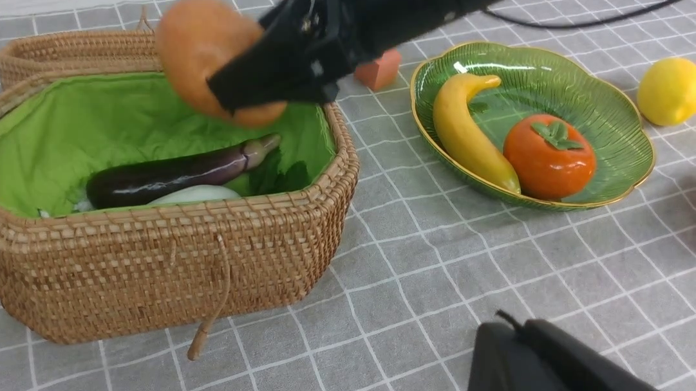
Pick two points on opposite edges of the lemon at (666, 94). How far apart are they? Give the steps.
Actual size ≈ 8.0 cm
Edge pixels: (666, 58), (666, 126)
Size in the image = 126 - 58 = 68 px
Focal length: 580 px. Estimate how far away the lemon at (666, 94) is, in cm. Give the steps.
Depth = focal length * actual size / size in the image = 580 * 8.0 / 68 = 68.2 cm
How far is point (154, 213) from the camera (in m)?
0.367
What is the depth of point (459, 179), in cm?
61.4
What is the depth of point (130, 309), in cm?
41.5
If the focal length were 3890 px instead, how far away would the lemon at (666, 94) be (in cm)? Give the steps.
Depth = focal length * actual size / size in the image = 3890 * 8.0 / 68 = 457.6 cm
